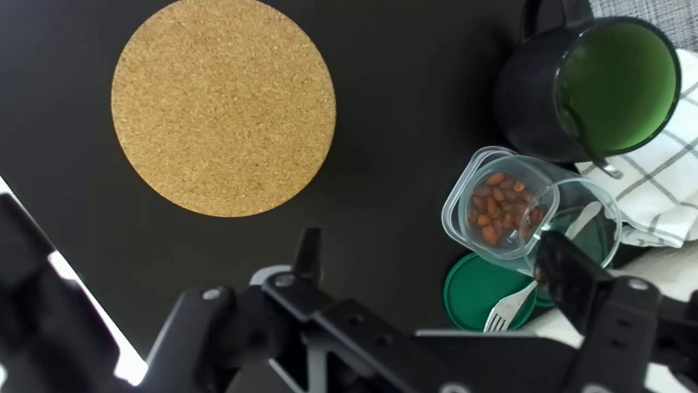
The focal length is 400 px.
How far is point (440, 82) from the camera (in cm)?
36.0
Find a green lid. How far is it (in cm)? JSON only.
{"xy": [478, 283], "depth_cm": 39.2}
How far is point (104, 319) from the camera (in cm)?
37.2
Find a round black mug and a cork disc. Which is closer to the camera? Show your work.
Round black mug: at (587, 88), depth ≈ 26.4 cm
Cork disc: at (224, 93), depth ≈ 33.8 cm
Depths: 26.4 < 33.8
Answer: round black mug
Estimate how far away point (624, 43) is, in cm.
26.0
